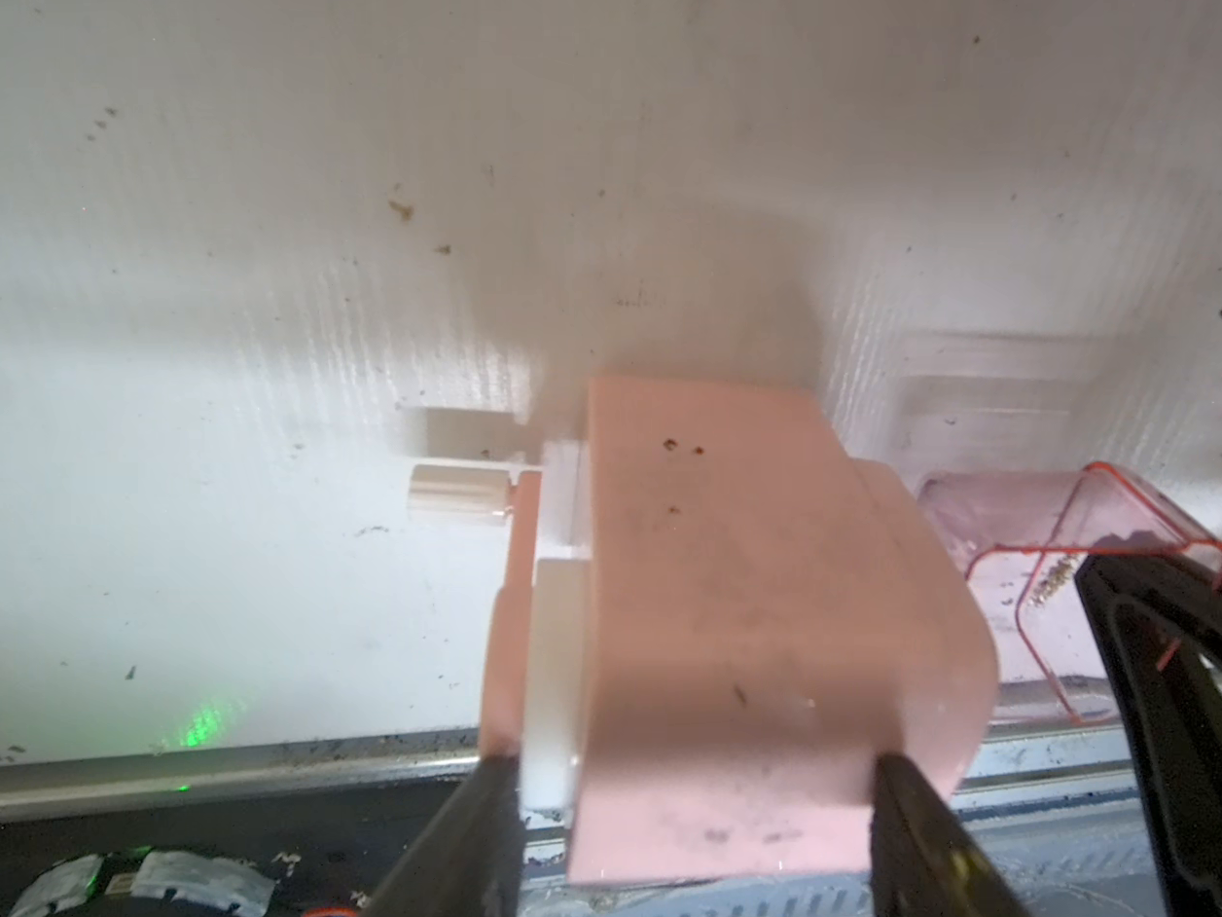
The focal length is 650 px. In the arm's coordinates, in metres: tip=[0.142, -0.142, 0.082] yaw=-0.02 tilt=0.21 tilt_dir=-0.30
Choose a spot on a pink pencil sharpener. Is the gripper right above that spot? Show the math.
Pink pencil sharpener: at (736, 607)
Spot straight below the gripper: (695, 791)
Gap right in the image ≈ 0.007 m
Gap up in the image ≈ 0.025 m
Image right, in the arm's axes = (cos(yaw), sin(yaw)) = (cos(-0.02), sin(-0.02)) = (1.000, -0.020)
Image up, in the arm's axes = (-sin(yaw), cos(yaw)) = (0.020, 1.000)
Move = gap right × image right + gap up × image up = 0.007 × (1.000, -0.020) + 0.025 × (0.020, 1.000) = (0.007, 0.025) m
New position = tip + move = (0.142, -0.142) + (0.007, 0.025) = (0.149, -0.117) m
Length of the move = √(0.007² + 0.025²) = 0.026 m
Lined up (within 0.02 m)? 0.026 ≥ 0.02, so no
